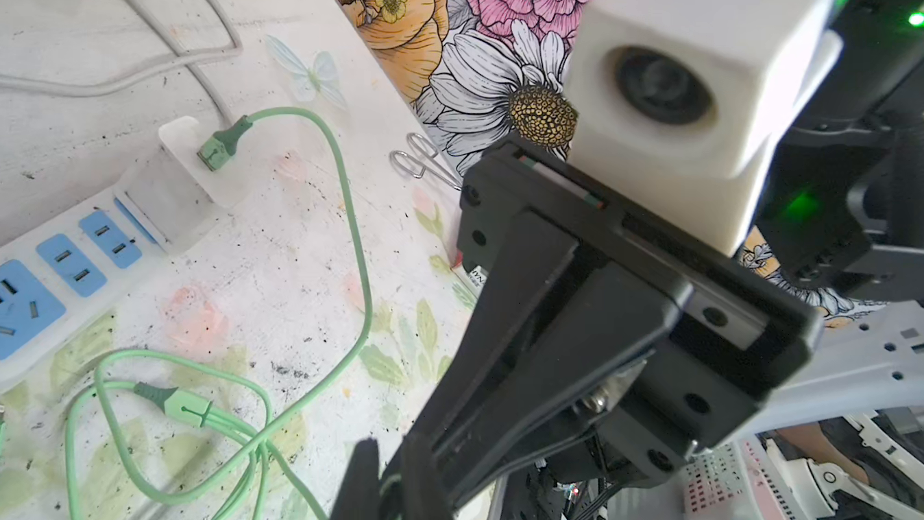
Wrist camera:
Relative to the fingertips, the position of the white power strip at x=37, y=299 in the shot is higher.
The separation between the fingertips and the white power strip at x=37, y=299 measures 21.6 centimeters.
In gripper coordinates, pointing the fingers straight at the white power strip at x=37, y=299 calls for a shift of 17.3 centimeters left and 5.1 centimeters down.
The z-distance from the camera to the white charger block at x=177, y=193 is 26.2 centimeters.
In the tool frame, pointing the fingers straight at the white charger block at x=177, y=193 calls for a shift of 12.3 centimeters left and 2.4 centimeters down.
